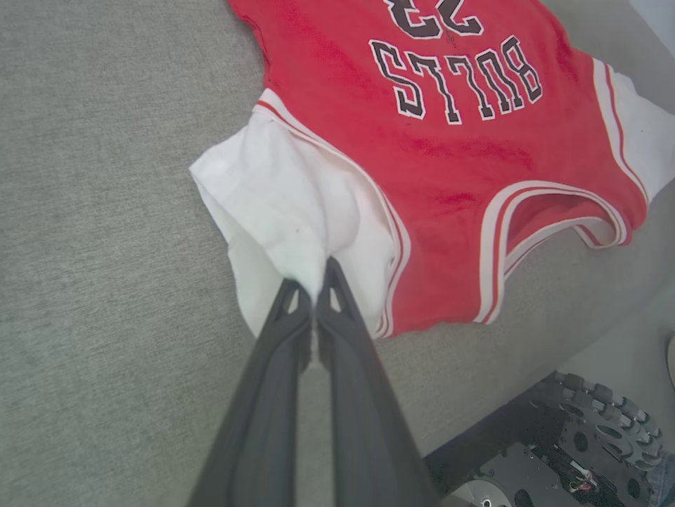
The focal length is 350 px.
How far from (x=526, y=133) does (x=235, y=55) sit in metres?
0.224

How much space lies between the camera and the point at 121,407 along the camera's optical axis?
0.496ft

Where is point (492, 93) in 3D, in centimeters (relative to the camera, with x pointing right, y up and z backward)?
(12.4, 12.8, -27.0)

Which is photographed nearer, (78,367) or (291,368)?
(291,368)

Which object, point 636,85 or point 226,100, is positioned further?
point 636,85

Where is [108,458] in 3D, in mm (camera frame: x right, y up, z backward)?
(-100, -90, -146)

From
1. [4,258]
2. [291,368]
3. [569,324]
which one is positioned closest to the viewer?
[291,368]

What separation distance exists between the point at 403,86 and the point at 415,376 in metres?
0.196

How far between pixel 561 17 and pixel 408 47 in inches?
9.44

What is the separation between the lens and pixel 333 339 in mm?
74

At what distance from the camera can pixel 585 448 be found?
43.3 centimetres

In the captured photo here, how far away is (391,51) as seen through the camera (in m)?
0.252

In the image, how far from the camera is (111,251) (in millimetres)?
162

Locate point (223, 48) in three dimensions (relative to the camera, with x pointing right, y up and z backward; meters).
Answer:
(-0.073, 0.132, -0.213)

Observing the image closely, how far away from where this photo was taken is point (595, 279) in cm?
27.1

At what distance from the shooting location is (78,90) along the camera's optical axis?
0.177 meters

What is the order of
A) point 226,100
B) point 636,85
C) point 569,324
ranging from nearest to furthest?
point 226,100, point 569,324, point 636,85

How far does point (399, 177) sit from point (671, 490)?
58.2 cm

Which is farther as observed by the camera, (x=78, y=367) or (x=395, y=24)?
(x=395, y=24)

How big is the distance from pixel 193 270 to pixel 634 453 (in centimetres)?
57.6

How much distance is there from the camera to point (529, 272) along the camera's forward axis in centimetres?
24.7

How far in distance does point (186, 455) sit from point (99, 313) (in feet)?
0.255

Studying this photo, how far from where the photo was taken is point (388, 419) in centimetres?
6.0
